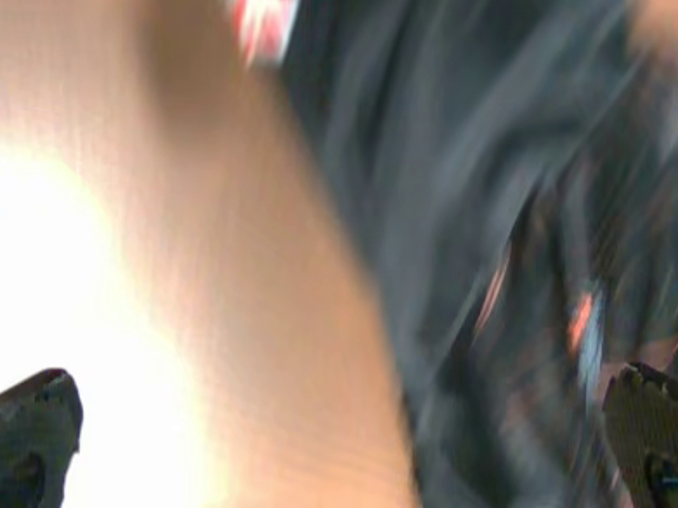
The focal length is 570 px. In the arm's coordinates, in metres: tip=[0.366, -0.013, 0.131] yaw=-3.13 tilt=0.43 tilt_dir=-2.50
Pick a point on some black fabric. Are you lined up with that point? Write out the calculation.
Black fabric: pixel (585, 240)
Spot straight below the gripper: (220, 211)
Offset right in the image ≈ 0.183 m
Offset up in the image ≈ -0.027 m
Image right, in the arm's axes = (cos(yaw), sin(yaw)) = (cos(-3.13), sin(-3.13)) = (-1.000, -0.012)
Image up, in the arm's axes = (-sin(yaw), cos(yaw)) = (0.012, -1.000)
Move = offset right × image right + offset up × image up = 0.183 × (-1.000, -0.012) + (-0.027) × (0.012, -1.000) = (-0.183, 0.025) m
New position = tip + move = (0.366, -0.013) + (-0.183, 0.025) = (0.183, 0.012) m
Length of the move = √((-0.183)² + 0.025²) = 0.185 m
Lined up (within 0.02 m)? 0.185 ≥ 0.02, so no
